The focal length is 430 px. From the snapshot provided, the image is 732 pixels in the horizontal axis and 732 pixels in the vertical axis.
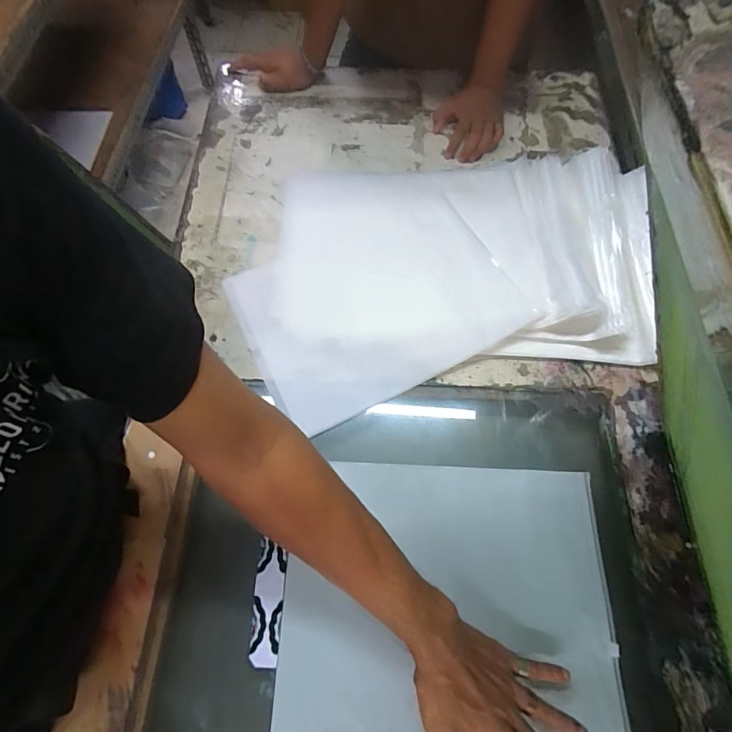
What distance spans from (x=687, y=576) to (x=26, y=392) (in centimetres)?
61.8

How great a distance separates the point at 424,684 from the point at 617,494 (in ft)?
1.016

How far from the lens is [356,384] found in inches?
21.95

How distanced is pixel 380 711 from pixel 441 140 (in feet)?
2.653

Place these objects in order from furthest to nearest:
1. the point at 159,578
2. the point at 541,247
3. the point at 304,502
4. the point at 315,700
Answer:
the point at 541,247 → the point at 159,578 → the point at 315,700 → the point at 304,502

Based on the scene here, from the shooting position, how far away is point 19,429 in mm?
200

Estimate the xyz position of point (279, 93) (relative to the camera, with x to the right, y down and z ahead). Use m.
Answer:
(-0.158, -0.496, 0.773)

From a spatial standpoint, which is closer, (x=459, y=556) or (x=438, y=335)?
(x=459, y=556)

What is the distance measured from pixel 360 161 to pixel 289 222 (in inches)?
6.64

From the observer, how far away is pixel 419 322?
0.583 metres

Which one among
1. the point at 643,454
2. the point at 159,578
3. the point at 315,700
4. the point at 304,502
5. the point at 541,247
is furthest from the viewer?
the point at 541,247

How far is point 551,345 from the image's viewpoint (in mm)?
572

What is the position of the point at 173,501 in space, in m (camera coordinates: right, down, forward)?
(-0.223, 0.157, 0.495)

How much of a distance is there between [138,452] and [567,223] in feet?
2.081

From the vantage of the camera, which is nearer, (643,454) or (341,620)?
(341,620)

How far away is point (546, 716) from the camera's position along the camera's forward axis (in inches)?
15.50

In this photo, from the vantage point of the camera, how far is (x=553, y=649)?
442 mm

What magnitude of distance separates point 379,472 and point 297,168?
0.512m

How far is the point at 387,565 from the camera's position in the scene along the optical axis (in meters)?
0.358

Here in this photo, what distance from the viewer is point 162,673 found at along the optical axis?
438mm

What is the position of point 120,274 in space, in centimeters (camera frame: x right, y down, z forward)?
(-12.9, -4.8, 22.4)

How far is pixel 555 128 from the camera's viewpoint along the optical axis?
737 mm

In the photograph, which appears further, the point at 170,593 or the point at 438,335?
the point at 438,335
